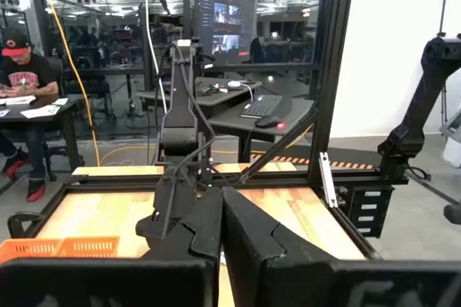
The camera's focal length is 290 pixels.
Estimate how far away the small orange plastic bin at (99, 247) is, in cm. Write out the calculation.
Real size ≈ 11.5 cm
Edges: (58, 247), (117, 247)
Size in the image = 117 - 58 = 59 px
Distance = focal length · real size / size in the image = 290 · 11.5 / 59 = 56.5 cm
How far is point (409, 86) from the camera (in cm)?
304.3
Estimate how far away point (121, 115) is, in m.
3.499
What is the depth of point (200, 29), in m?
1.147
